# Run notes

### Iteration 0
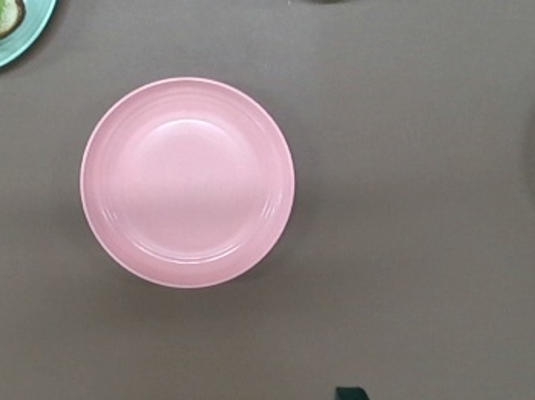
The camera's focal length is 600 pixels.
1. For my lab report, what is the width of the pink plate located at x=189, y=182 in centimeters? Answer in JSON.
{"value_cm": 20}

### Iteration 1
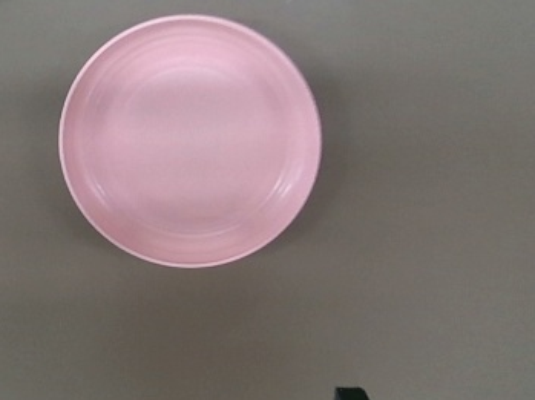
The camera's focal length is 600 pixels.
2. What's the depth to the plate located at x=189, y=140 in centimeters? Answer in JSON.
{"value_cm": 47}
